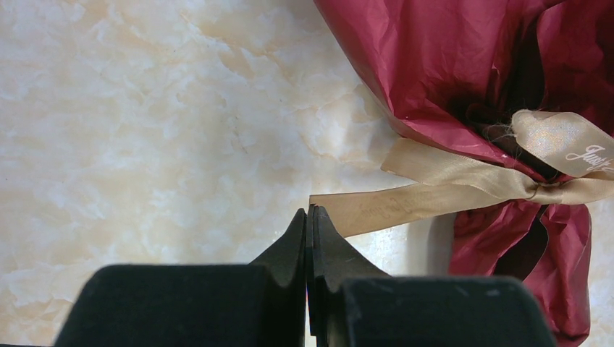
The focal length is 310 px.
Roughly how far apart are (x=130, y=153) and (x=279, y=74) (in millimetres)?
126

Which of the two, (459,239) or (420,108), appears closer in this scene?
(420,108)

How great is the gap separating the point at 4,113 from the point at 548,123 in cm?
33.6

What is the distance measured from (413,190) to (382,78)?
3.84 inches

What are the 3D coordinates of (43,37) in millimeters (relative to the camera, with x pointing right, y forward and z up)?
(-183, 211, 93)

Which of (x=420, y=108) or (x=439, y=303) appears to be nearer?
(x=439, y=303)

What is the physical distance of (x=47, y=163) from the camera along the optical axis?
0.744ft

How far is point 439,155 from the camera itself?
0.19 meters

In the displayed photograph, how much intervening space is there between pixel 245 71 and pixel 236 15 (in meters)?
0.04

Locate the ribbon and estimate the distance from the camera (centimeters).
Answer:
(434, 191), 21.9 centimeters

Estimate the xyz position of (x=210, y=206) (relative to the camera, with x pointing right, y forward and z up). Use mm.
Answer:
(-81, 248, -26)

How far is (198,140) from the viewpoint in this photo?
237 mm

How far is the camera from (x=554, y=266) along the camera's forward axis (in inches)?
8.52

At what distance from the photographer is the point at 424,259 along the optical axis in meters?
0.28

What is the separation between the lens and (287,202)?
0.26m

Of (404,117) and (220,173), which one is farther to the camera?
(220,173)

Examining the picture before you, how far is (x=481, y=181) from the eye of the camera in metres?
0.20

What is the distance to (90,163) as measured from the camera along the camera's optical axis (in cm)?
23.0
